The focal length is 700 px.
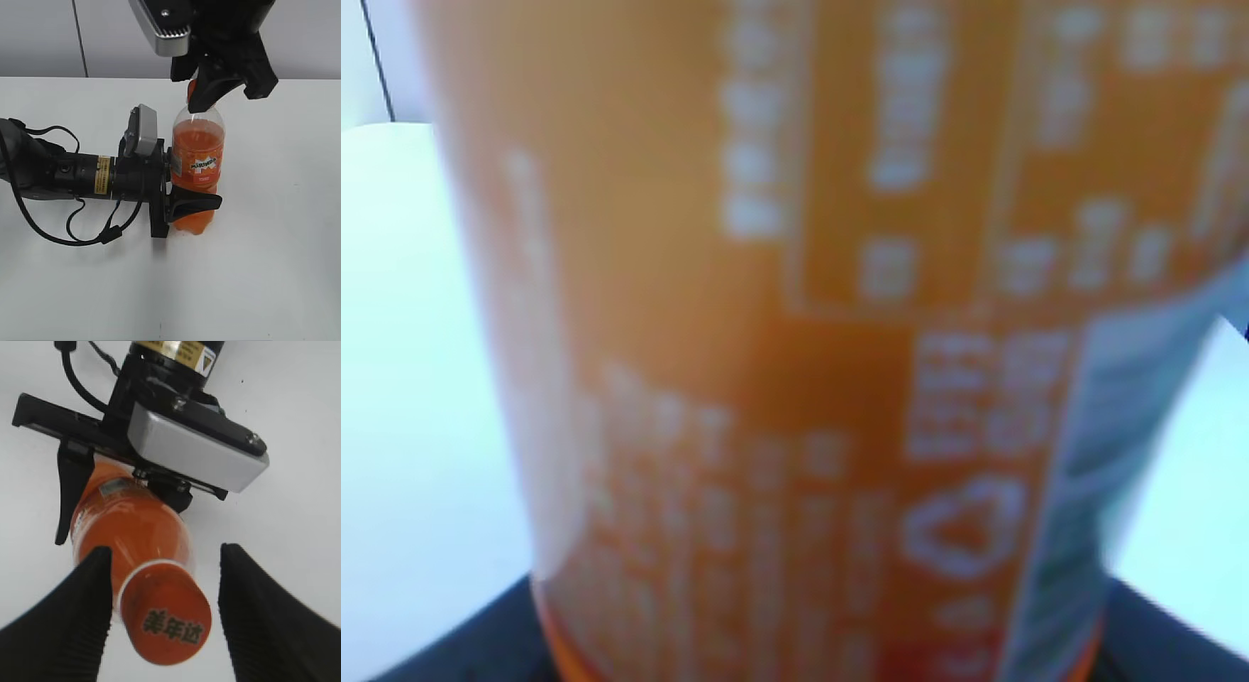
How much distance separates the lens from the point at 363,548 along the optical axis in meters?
0.202
